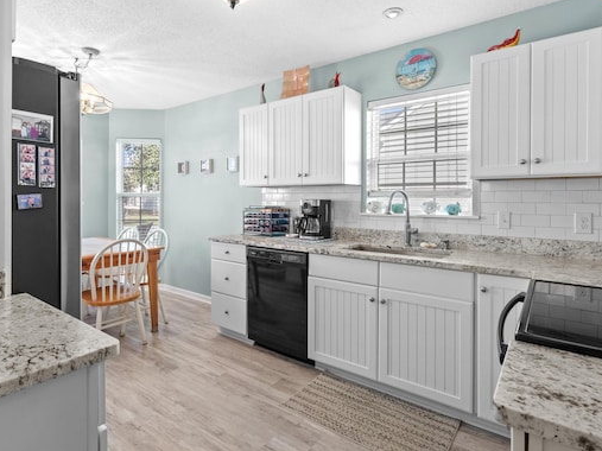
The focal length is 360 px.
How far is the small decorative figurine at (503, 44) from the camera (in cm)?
226.4
